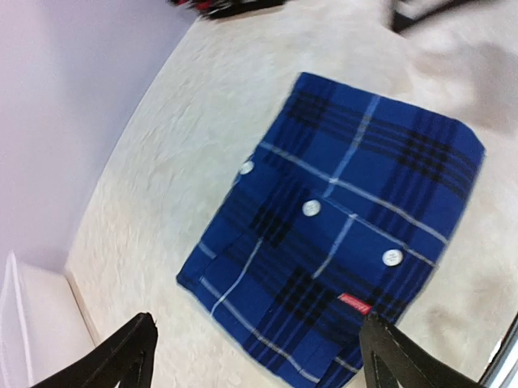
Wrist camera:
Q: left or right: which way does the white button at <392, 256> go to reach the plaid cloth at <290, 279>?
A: left
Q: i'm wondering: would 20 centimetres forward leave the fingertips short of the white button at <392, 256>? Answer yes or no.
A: no
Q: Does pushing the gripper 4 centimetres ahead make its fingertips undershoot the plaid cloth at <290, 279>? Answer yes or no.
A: yes
